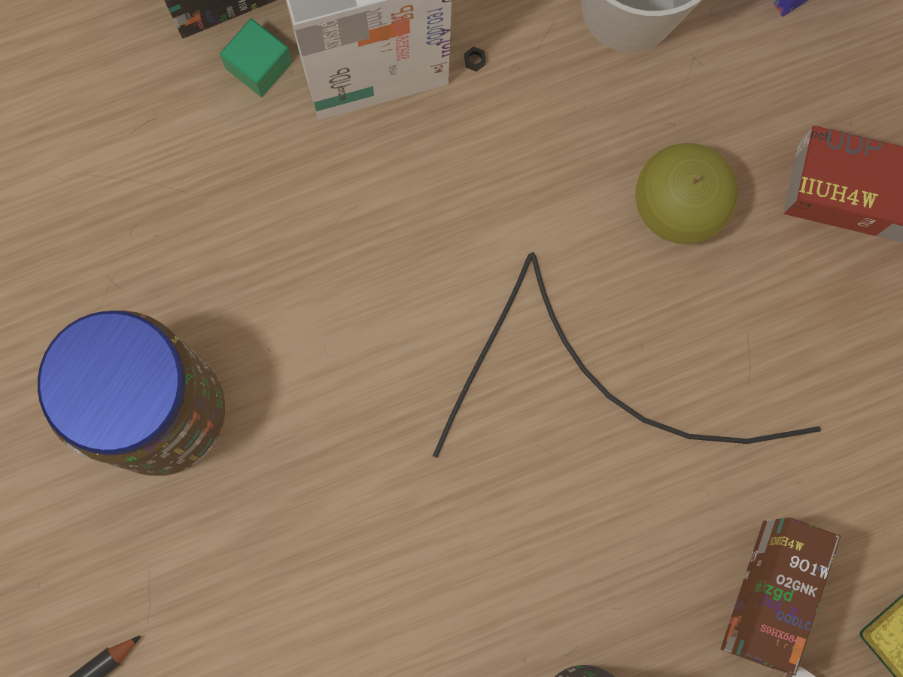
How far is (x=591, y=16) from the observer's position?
3.005 feet

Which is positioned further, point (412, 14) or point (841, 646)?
point (841, 646)

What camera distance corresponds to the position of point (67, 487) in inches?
35.66

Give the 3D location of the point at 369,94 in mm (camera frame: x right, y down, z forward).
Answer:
(-51, -152, 921)

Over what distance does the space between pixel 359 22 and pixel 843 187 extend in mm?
315

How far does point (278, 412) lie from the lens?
3.000ft

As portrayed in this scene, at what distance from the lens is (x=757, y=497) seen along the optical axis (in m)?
0.911

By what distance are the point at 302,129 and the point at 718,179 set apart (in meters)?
0.263

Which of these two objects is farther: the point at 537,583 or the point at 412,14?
the point at 537,583

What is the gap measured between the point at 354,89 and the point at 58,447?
0.285 metres

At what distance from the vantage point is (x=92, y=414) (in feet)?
2.509

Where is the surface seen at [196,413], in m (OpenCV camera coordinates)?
(-0.139, 0.041, 0.808)

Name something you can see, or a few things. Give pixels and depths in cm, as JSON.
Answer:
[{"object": "nut", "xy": [475, 52], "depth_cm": 94.6}, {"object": "box", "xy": [780, 593], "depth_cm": 83.2}]

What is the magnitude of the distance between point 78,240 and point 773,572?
0.467 metres

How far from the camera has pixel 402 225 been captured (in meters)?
0.933

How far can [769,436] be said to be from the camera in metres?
0.913

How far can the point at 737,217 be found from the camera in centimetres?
93.7
